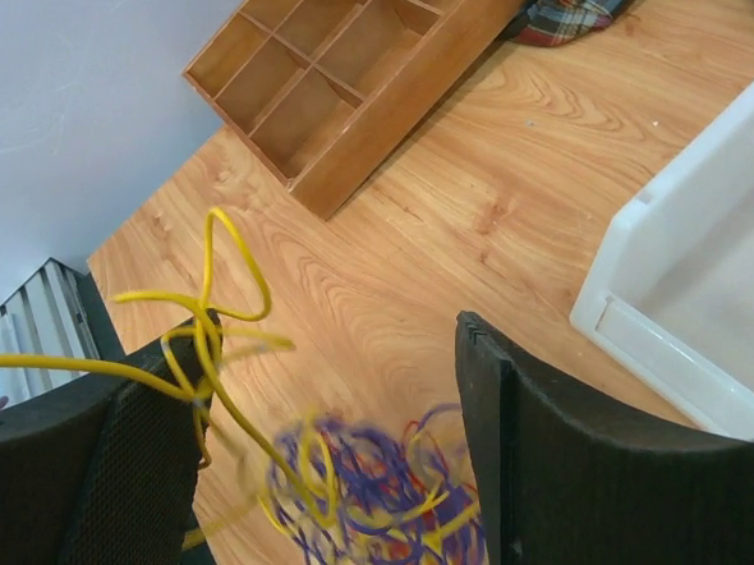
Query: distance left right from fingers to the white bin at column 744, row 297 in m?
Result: right 0.202 metres
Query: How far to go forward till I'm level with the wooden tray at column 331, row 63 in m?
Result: roughly 0.341 metres
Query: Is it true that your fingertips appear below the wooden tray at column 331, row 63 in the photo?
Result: yes
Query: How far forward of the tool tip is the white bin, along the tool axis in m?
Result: roughly 0.084 metres
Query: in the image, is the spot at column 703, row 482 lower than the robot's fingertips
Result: yes
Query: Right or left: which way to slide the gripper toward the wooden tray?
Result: left
